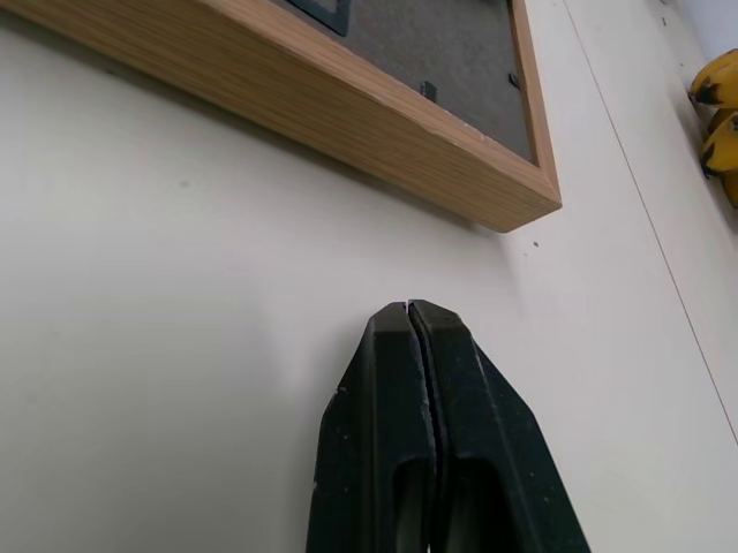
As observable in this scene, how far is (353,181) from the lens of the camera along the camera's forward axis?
0.383 feet

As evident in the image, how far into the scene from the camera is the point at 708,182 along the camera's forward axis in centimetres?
35.0

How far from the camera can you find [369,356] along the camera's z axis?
0.248 ft

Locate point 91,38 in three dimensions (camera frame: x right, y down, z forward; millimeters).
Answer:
(-50, -44, 80)

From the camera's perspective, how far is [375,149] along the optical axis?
0.102 metres

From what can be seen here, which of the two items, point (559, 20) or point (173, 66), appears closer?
point (173, 66)

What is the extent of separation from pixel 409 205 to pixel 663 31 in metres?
0.454

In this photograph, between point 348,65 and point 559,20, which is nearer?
point 348,65

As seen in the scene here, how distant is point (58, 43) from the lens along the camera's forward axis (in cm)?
8.0

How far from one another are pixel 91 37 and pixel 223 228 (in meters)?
0.041

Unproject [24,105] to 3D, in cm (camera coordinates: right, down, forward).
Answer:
(-5.7, -2.9, 7.4)

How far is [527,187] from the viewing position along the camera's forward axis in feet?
0.395

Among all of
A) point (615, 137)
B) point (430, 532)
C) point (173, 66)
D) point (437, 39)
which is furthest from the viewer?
point (615, 137)

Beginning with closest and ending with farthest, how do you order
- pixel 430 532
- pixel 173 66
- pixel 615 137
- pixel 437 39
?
pixel 430 532 → pixel 173 66 → pixel 437 39 → pixel 615 137

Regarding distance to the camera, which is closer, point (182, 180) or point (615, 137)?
point (182, 180)

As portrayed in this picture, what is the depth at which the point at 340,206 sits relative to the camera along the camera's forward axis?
11.1 cm

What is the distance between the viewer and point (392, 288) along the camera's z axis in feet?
0.378

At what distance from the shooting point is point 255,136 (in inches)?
3.95

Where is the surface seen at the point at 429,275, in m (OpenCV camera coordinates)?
(0.018, 0.000, 0.127)

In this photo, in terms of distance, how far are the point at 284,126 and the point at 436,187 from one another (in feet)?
0.140

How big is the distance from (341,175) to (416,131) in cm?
2.4

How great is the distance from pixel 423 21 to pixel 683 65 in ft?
1.457
